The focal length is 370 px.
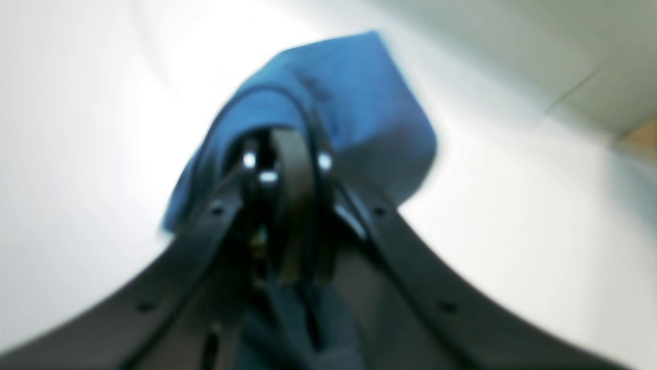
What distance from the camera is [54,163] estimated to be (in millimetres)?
331

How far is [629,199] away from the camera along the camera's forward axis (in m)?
0.519

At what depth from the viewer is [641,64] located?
0.474 m

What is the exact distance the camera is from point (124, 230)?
327 millimetres

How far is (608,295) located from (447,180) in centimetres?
22.4

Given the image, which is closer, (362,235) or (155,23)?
(362,235)

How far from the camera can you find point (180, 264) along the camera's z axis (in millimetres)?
68

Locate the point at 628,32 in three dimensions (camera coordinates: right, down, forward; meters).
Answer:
(0.354, -0.180, 0.453)

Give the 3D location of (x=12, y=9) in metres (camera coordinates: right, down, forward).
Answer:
(-0.364, -0.202, 0.387)

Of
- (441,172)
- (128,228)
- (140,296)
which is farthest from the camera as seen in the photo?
(441,172)

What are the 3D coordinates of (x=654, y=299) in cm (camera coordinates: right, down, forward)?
(38.4, 13.6, 45.7)

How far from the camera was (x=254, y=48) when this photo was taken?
0.459m

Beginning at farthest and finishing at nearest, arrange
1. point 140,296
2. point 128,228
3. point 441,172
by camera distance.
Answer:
point 441,172
point 128,228
point 140,296

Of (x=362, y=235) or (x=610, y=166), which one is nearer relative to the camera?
(x=362, y=235)

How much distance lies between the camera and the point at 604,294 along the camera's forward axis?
17.39 inches

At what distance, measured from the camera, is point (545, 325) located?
0.404m

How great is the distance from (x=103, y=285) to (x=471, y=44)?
56.2 cm

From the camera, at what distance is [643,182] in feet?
1.779

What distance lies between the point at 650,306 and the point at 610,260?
0.209 feet

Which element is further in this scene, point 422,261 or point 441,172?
point 441,172

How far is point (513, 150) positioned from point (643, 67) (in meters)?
0.179

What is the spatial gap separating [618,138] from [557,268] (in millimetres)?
263

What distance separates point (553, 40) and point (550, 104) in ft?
0.326
